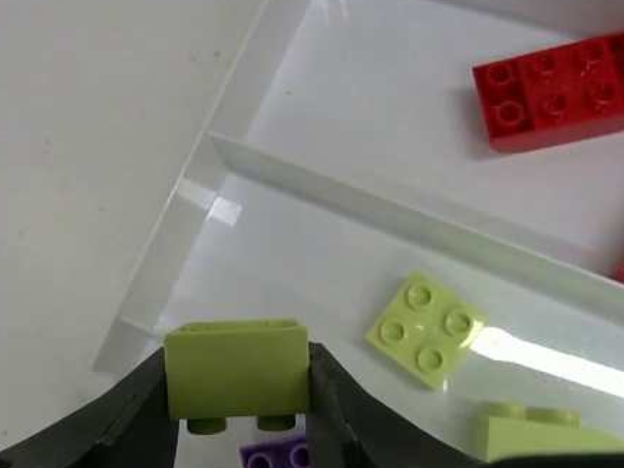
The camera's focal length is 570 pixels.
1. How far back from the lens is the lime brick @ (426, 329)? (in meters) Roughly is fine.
That's 0.20 m.
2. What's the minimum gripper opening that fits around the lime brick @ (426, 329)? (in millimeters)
31 mm or so.
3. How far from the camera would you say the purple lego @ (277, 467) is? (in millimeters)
It's about 205 mm away.
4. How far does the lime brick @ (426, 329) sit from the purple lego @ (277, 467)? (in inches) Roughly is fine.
My estimate is 3 in.
